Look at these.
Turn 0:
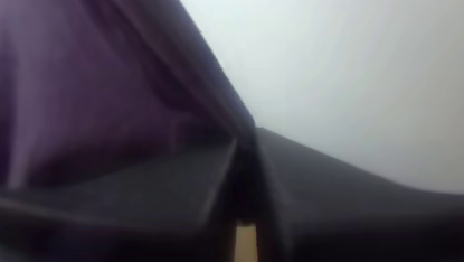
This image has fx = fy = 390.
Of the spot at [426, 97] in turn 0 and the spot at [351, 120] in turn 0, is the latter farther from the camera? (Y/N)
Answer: Y
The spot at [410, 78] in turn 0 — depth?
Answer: 647 millimetres
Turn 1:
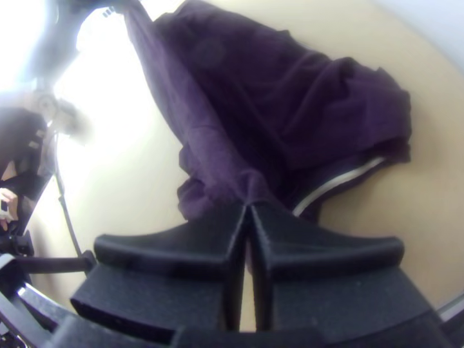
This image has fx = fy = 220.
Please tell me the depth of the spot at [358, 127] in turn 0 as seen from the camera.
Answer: 753 millimetres
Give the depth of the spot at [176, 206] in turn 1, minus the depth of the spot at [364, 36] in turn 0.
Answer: -377 millimetres
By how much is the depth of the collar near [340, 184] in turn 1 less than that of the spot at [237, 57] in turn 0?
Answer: 673 millimetres
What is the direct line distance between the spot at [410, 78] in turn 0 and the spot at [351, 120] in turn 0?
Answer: 157 millimetres
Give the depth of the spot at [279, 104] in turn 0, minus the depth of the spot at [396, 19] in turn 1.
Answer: 620 millimetres
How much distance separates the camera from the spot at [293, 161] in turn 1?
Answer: 234 millimetres
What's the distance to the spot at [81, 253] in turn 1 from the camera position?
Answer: 346 millimetres
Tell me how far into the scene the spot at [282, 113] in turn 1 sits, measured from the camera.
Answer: 247 millimetres
